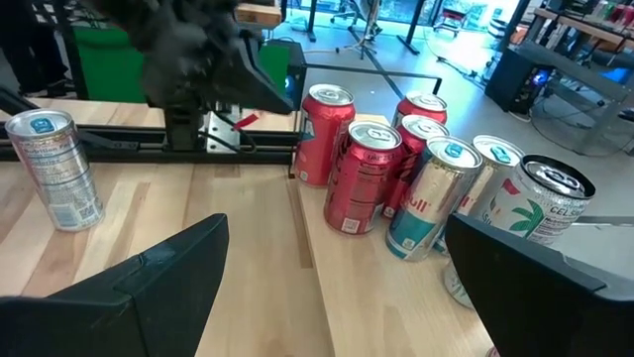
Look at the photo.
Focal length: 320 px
If a laser pointer held at the white black-rimmed can at (540, 201) put its dot on the Coca-Cola can at (369, 152), in which direction across the image was it shining, left or right?

left

If a strip of tape covers one side edge of the picture far enough to hide the tall silver can at (41, 129) but not the white black-rimmed can at (540, 201), which edge is it on: right or left?

left

If the arm adds an item to the right end of the row formed by the Coca-Cola can at (369, 152) and the tall silver can at (41, 129), which one does it go next to, the Coca-Cola can at (369, 152) or the tall silver can at (41, 129)?

the Coca-Cola can

If y increases upward from the bottom of the image, is the y of the white black-rimmed can at (540, 201) minus the y of the tall silver can at (41, 129) negative or positive?

negative

Would a line sliding down from the top of the photo reach the white black-rimmed can at (540, 201) before the tall silver can at (41, 129)?

no

